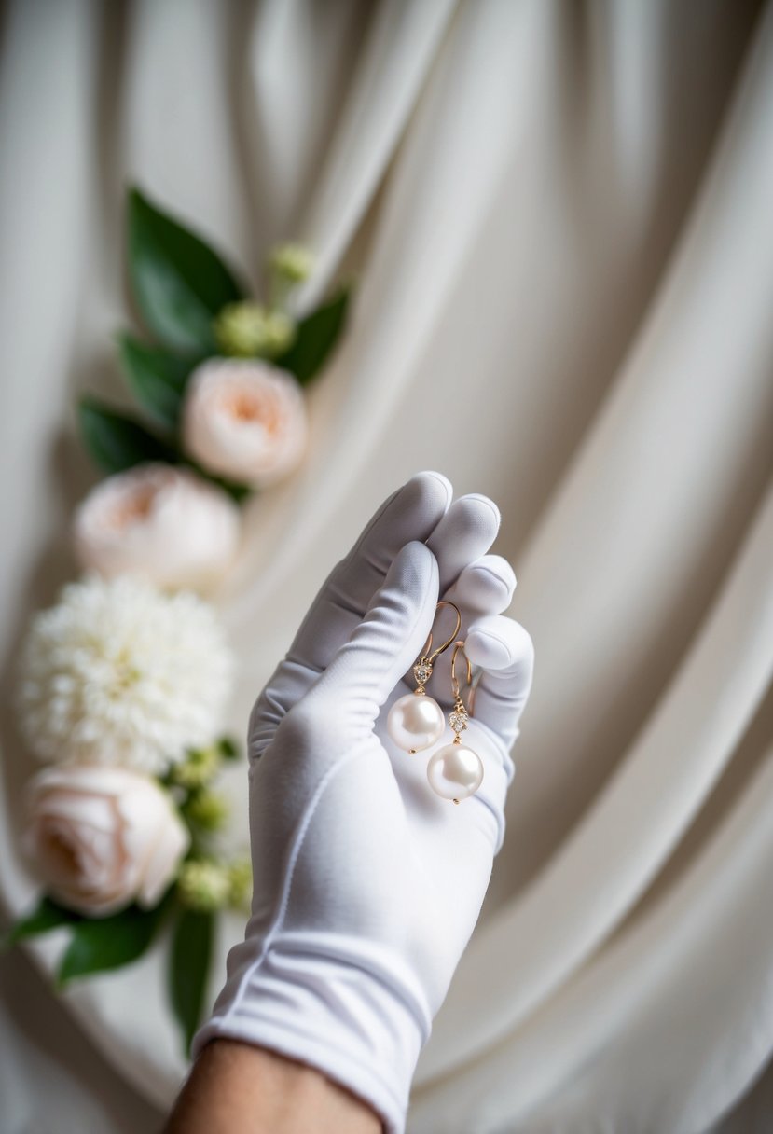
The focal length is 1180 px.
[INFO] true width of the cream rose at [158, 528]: 64 millimeters
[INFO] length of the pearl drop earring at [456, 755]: 41 millimeters
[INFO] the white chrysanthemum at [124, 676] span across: 76 millimeters
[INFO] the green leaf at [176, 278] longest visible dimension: 75 millimeters
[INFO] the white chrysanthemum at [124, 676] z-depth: 415 millimeters
